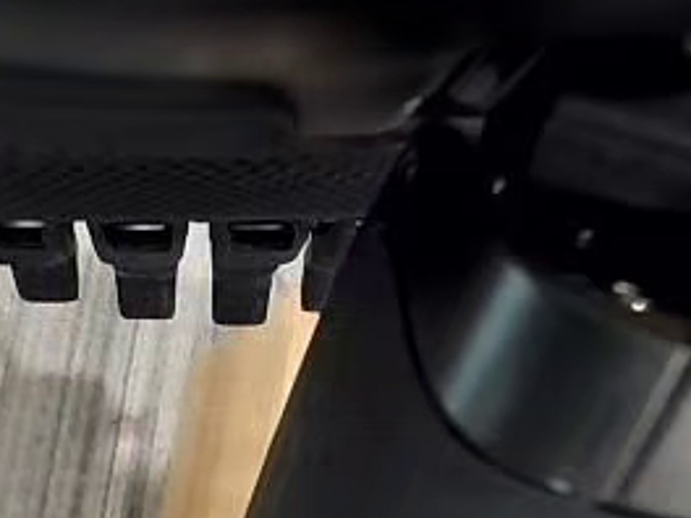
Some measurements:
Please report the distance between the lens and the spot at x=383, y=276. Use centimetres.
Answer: 7.2 cm
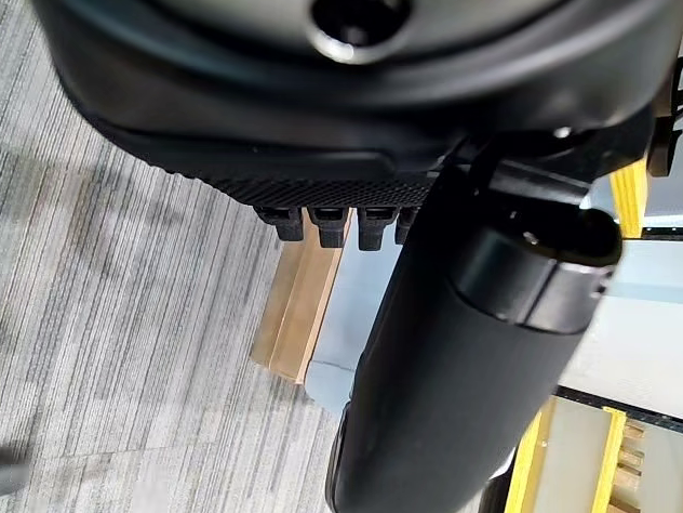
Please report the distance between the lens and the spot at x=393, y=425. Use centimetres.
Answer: 8.7 cm
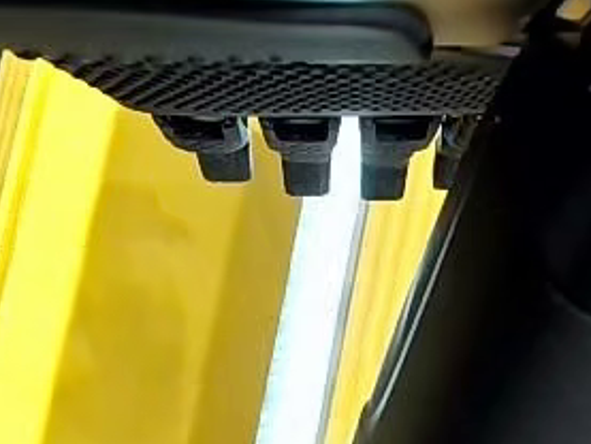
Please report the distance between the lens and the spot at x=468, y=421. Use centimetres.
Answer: 7.3 cm
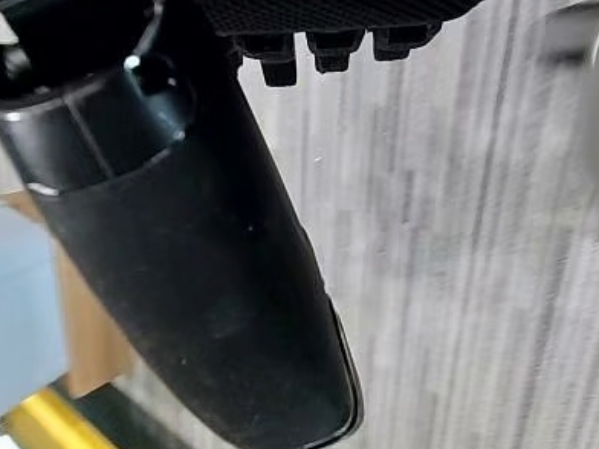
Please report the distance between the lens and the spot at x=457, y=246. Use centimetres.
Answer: 66.2 cm
